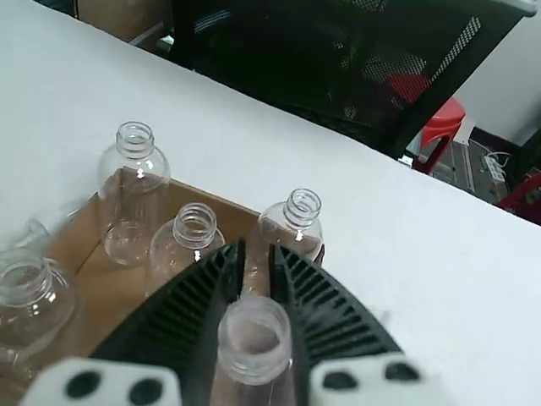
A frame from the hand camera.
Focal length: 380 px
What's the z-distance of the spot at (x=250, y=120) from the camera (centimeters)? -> 44.2cm from the camera.
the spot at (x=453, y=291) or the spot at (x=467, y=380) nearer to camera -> The spot at (x=467, y=380) is the nearer one.
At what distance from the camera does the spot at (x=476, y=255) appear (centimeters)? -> Roughly 39.4cm from the viewpoint.
